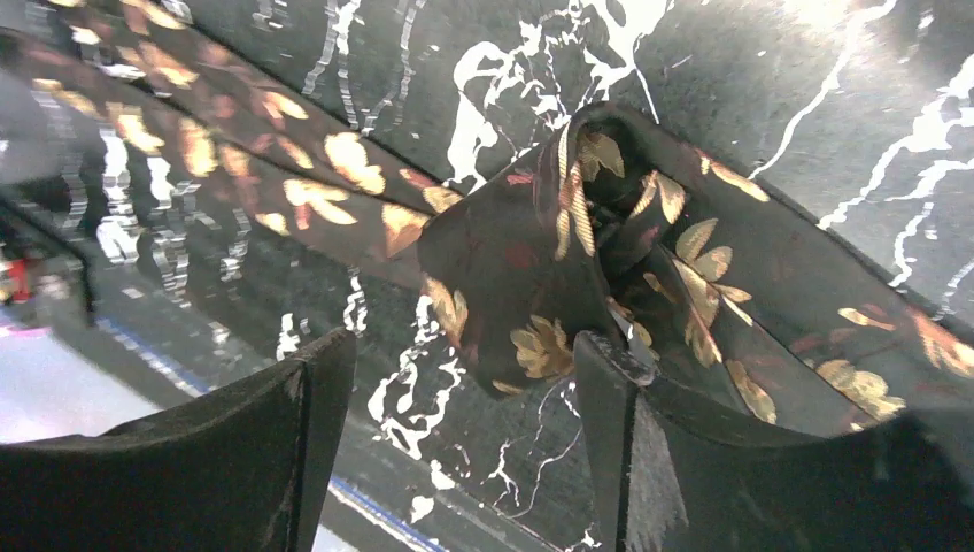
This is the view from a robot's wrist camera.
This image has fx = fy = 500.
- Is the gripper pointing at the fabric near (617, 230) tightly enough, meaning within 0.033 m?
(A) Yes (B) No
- B
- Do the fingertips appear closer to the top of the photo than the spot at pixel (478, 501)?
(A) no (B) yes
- B
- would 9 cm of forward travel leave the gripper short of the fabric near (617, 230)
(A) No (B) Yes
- A
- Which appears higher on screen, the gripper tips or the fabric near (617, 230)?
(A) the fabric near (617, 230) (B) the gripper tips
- A
